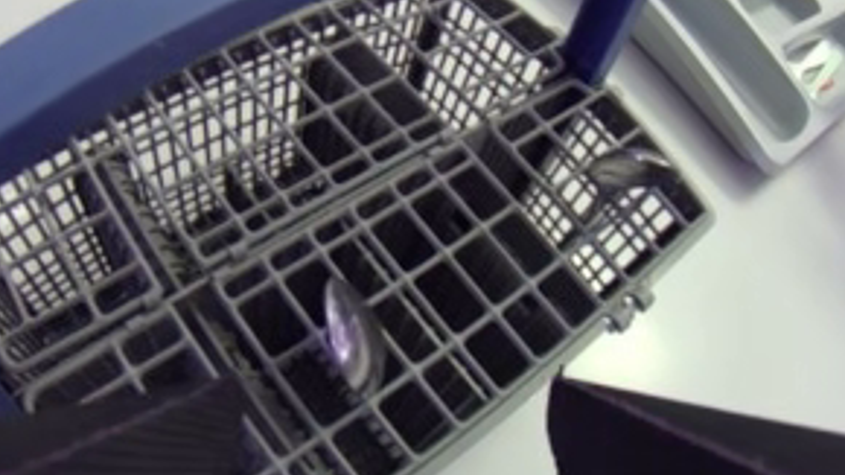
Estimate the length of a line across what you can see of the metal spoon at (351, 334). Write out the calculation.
True size ≈ 3.0 cm
Endpoints: (326, 284), (377, 386)
Size in pixels = √((377 - 326)² + (386 - 284)²) = 114 px
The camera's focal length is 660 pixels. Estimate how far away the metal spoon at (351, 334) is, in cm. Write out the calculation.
Depth = focal length × true size / size in pixels = 660 × 3.0 / 114 = 17.4 cm
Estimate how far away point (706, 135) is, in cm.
40.3
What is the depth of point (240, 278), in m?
0.173
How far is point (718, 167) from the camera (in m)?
0.390
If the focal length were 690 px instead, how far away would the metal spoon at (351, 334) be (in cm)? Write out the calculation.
Depth = focal length × true size / size in pixels = 690 × 3.0 / 114 = 18.2 cm
